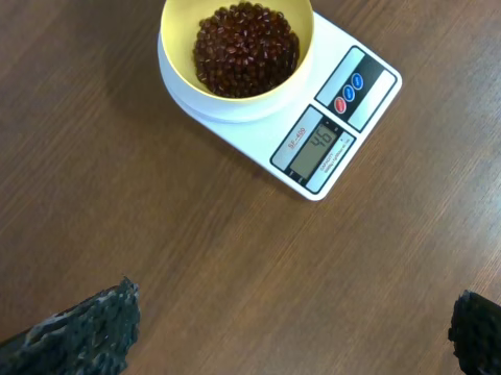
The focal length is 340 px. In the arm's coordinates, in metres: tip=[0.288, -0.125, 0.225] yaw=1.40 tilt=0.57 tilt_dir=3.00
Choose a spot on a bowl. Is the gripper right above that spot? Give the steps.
Bowl: at (228, 109)
Going straight down, the gripper lands at: (304, 250)
Offset right in the image ≈ -0.064 m
Offset up in the image ≈ 0.119 m
Image right, in the arm's axes = (cos(yaw), sin(yaw)) = (cos(1.40), sin(1.40)) = (0.170, 0.985)
Image up, in the arm's axes = (-sin(yaw), cos(yaw)) = (-0.985, 0.170)
Move = offset right × image right + offset up × image up = -0.064 × (0.170, 0.985) + 0.119 × (-0.985, 0.170) = (-0.128, -0.043) m
New position = tip + move = (0.288, -0.125) + (-0.128, -0.043) = (0.160, -0.168) m
Distance to move = √((-0.128)² + (-0.043)²) = 0.135 m
Lined up (within 0.02 m)? 0.135 ≥ 0.02, so no
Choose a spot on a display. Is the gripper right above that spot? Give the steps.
Display: at (323, 139)
Going straight down, the gripper lands at: (304, 250)
Offset right in the image ≈ 0.016 m
Offset up in the image ≈ 0.105 m
Image right, in the arm's axes = (cos(yaw), sin(yaw)) = (cos(1.40), sin(1.40)) = (0.170, 0.985)
Image up, in the arm's axes = (-sin(yaw), cos(yaw)) = (-0.985, 0.170)
Move = offset right × image right + offset up × image up = 0.016 × (0.170, 0.985) + 0.105 × (-0.985, 0.170) = (-0.101, 0.034) m
New position = tip + move = (0.288, -0.125) + (-0.101, 0.034) = (0.187, -0.091) m
Distance to move = √((-0.101)² + 0.034²) = 0.107 m
Lined up (within 0.02 m)? 0.107 ≥ 0.02, so no
